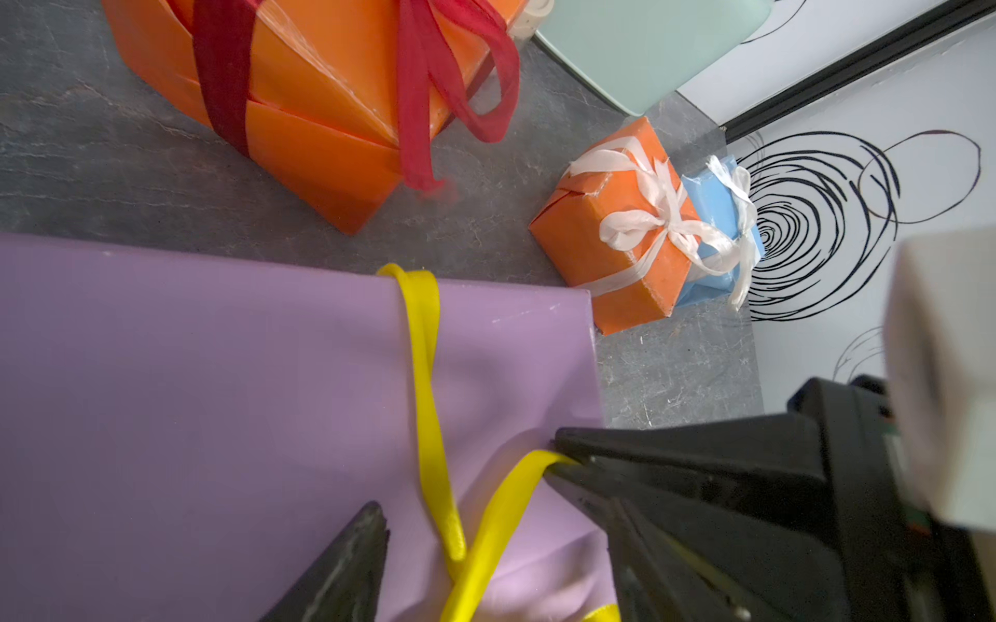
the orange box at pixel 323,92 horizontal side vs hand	left
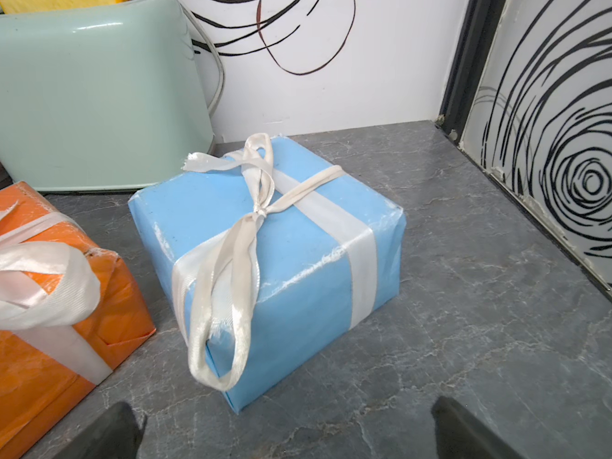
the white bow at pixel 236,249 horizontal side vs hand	left
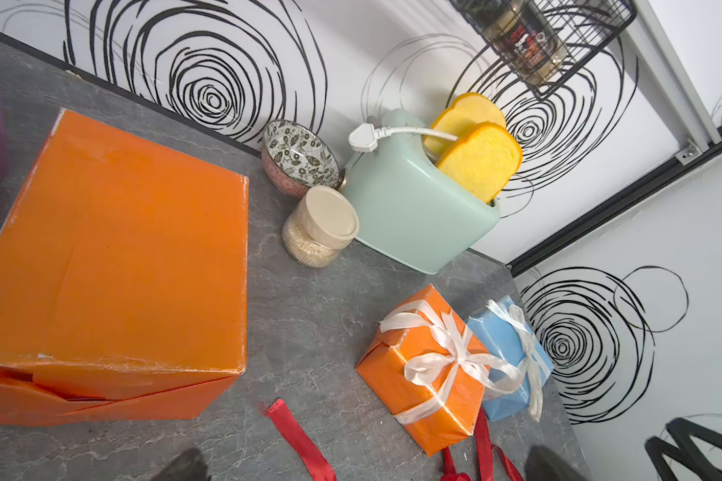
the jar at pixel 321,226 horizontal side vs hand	left
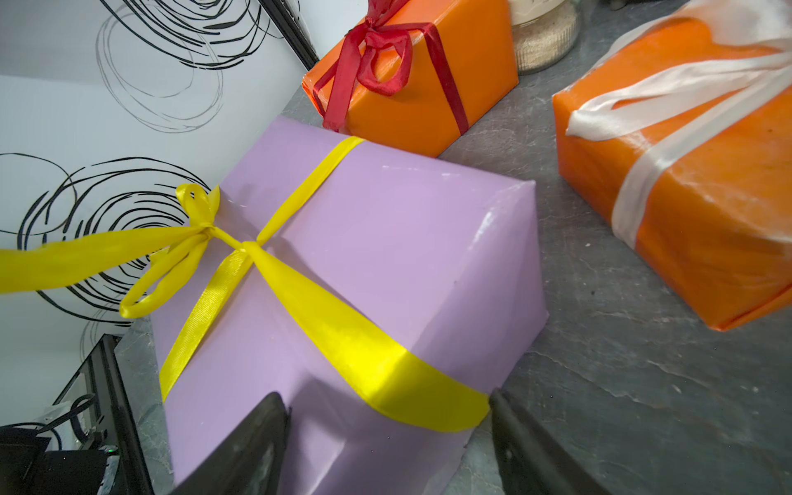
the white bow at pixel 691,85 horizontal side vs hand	right
